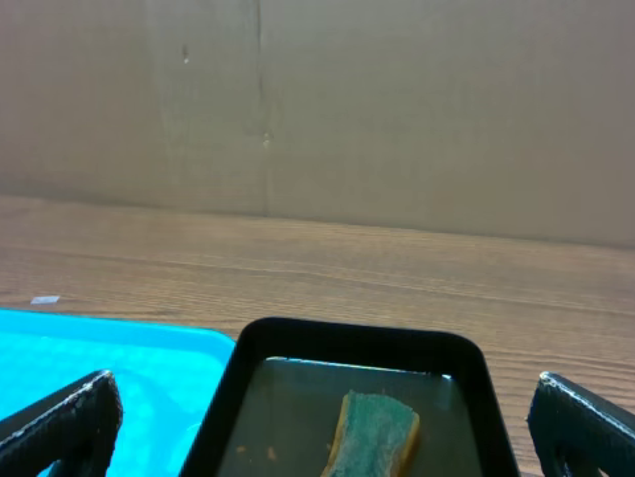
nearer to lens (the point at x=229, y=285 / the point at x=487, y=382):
The point at x=487, y=382.
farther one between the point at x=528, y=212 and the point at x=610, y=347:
The point at x=528, y=212.
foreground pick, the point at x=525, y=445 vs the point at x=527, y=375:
The point at x=525, y=445.
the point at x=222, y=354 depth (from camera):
37.0 centimeters.
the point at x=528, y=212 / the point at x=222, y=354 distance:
46.4 centimeters.
